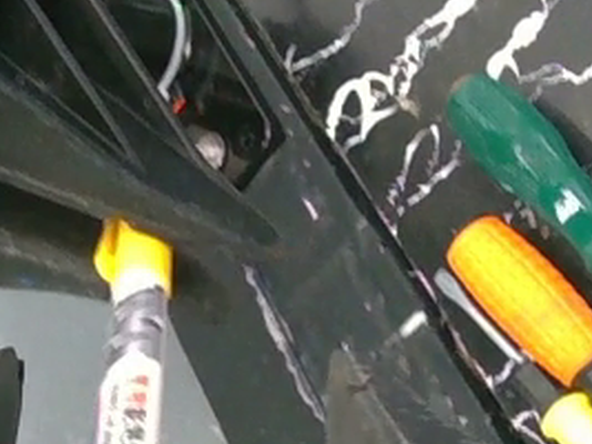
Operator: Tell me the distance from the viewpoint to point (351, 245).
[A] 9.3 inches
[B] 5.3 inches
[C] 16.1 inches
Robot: C
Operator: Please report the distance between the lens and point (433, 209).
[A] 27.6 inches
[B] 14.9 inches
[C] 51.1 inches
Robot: B
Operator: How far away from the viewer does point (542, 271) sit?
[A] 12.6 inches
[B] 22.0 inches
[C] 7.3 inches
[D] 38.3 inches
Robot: A
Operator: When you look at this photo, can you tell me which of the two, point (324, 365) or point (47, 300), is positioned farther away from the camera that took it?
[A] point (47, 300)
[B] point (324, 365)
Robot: A
